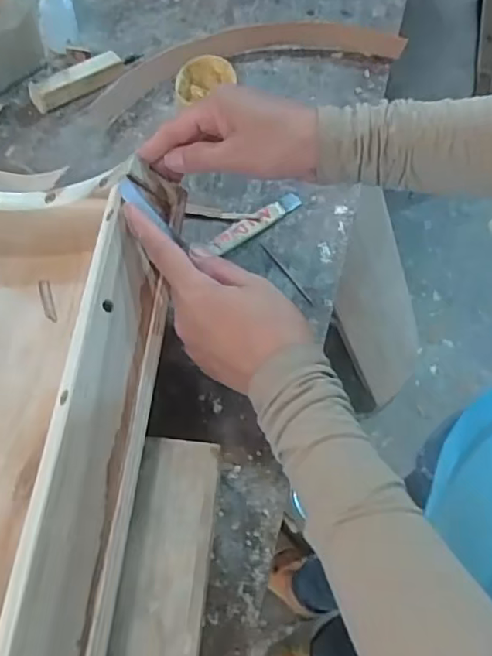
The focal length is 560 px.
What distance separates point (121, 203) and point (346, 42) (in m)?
0.388

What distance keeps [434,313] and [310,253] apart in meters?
1.045

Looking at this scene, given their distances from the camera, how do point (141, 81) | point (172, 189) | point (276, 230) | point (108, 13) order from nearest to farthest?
point (172, 189), point (276, 230), point (141, 81), point (108, 13)

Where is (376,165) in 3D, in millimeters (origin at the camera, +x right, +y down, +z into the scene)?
(80, -100, 352)

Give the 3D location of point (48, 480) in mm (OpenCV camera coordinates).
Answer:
(-104, 80, 288)

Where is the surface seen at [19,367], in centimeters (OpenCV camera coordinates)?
(-16.6, 2.9, 40.4)

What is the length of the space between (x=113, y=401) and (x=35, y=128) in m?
0.344

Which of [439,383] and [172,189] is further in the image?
[439,383]

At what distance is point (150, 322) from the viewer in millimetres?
359

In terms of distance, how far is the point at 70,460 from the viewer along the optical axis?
0.976 feet

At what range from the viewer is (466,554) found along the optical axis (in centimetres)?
31.3

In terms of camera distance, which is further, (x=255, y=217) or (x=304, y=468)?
(x=255, y=217)

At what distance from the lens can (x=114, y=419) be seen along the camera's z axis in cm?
32.3

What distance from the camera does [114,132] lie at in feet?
1.795

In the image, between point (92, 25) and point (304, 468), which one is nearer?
point (304, 468)

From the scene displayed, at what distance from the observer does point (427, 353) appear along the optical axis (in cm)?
140.5

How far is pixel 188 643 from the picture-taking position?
296 millimetres

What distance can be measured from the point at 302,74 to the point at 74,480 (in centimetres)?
49.1

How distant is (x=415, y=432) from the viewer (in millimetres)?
1296

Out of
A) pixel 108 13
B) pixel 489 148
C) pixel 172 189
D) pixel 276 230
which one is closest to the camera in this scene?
pixel 489 148

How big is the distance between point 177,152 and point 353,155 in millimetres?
121

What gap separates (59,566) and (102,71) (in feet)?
1.556

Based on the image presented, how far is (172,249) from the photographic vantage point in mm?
348
